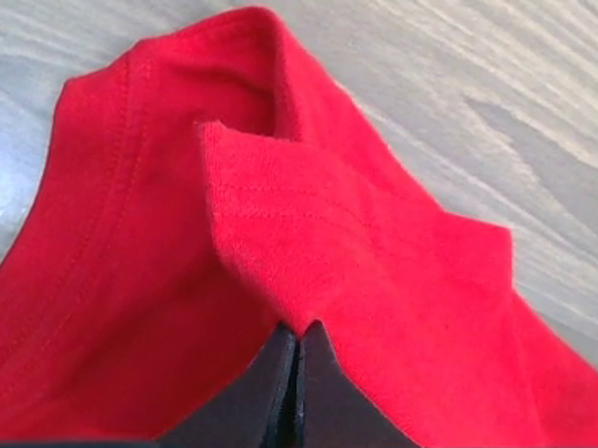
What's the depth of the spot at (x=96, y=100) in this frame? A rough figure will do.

approximately 0.21 m

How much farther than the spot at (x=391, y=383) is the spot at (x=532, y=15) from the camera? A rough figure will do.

approximately 0.06 m

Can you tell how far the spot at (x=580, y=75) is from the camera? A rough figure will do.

approximately 0.29 m

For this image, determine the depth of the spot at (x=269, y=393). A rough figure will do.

approximately 0.10 m

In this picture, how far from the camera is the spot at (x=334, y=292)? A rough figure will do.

approximately 0.20 m

